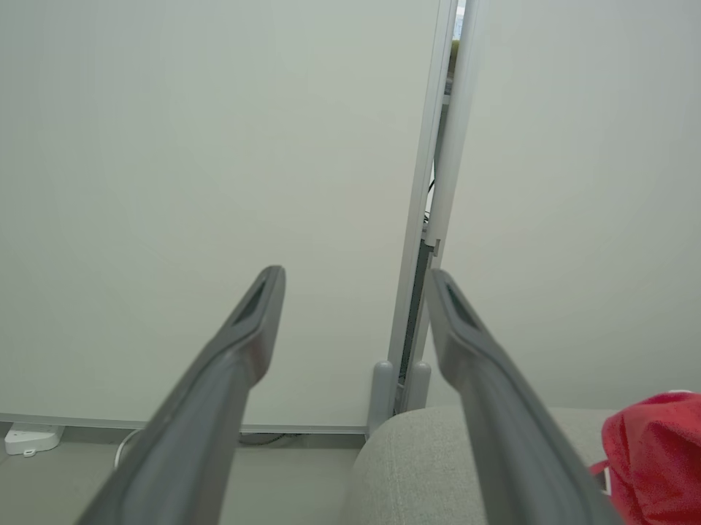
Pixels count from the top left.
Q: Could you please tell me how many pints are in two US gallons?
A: 16 pints
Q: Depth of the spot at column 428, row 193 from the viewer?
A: The camera is 25.2 in from the spot at column 428, row 193.
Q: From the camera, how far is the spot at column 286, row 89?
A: Its depth is about 22.0 in.
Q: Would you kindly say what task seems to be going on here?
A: No clear task is under way, as the gripper is open and holding nothing.
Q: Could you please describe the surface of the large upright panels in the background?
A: Plain, smooth and unmarked
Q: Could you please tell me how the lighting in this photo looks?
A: Soft, even and slightly dim
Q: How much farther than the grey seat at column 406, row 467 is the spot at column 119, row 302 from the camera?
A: That's about 11.1 in.
